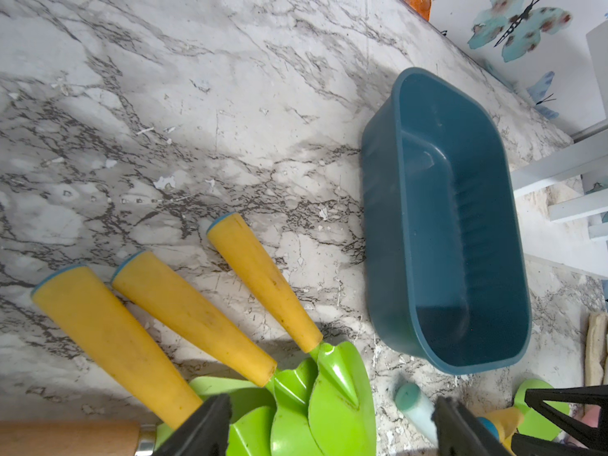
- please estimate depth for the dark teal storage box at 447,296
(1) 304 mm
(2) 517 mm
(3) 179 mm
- (1)
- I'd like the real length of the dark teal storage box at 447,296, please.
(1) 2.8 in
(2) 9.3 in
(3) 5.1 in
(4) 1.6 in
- (2)
